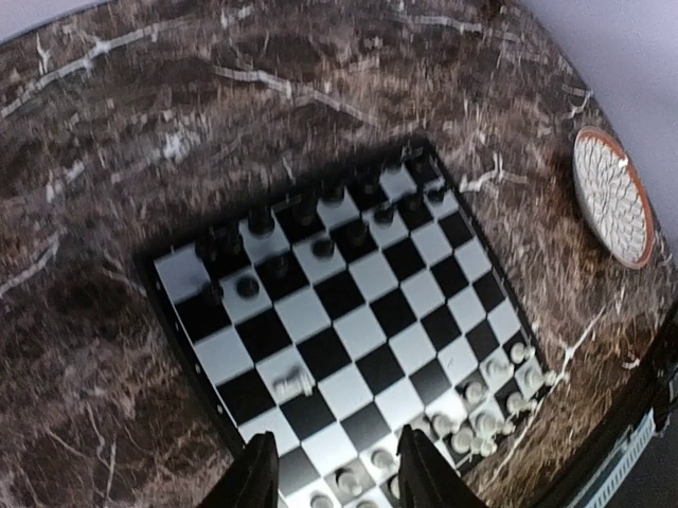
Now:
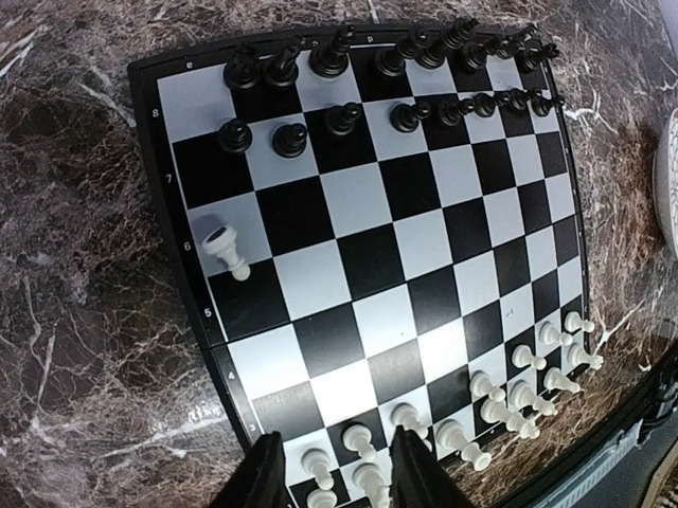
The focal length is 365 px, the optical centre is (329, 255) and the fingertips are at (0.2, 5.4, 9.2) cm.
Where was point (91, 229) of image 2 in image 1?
[130, 366]
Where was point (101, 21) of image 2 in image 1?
[103, 222]
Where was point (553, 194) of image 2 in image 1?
[465, 259]
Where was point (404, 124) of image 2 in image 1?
[324, 252]
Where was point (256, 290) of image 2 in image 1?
[248, 389]
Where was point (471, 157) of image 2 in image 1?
[383, 258]
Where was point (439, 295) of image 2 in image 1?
[382, 365]
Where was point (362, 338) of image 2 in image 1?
[331, 407]
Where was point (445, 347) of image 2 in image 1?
[400, 401]
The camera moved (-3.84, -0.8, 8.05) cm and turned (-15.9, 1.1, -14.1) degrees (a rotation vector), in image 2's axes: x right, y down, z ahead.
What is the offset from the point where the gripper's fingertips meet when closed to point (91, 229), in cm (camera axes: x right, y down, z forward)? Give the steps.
Same point in image 1: (130, 366)
Lens distortion: too large to triangulate
Depth ≈ 15.4 cm
Right of the camera ≈ -11.8 cm
Down from the camera ≈ -1.3 cm
Offset = (right, down, depth) - fingertips = (-11.8, -1.3, 15.4) - (0.2, 5.4, 9.2) = (-12.0, -6.7, 6.2) cm
Is that point where the fingertips would close? no
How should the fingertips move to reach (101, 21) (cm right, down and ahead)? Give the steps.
Same point in image 1: (103, 222)
Lens distortion: too large to triangulate
Depth ≈ 14.2 cm
Right of the camera ≈ -12.4 cm
Down from the camera ≈ -12.7 cm
Offset = (right, down, depth) - fingertips = (-12.4, -12.7, 14.2) - (0.2, 5.4, 9.2) = (-12.6, -18.1, 5.0) cm
Is that point where the fingertips would close? no
